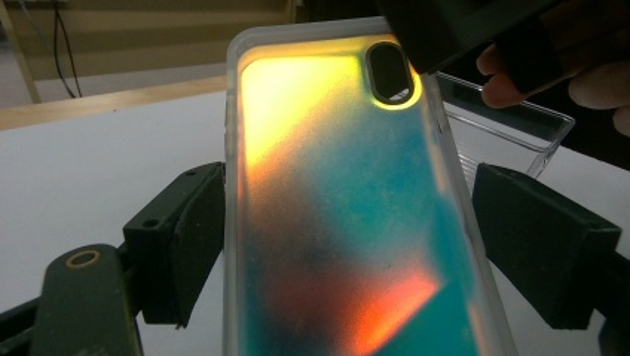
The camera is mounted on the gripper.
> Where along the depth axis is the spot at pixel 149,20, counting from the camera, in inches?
48.7 in
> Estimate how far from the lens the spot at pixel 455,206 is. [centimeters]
8.6 cm
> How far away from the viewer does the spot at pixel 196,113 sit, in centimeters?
35.6 cm
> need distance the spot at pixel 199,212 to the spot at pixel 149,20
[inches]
57.2 in
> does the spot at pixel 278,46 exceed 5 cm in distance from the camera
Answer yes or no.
yes
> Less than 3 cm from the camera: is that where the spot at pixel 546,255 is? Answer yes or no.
no
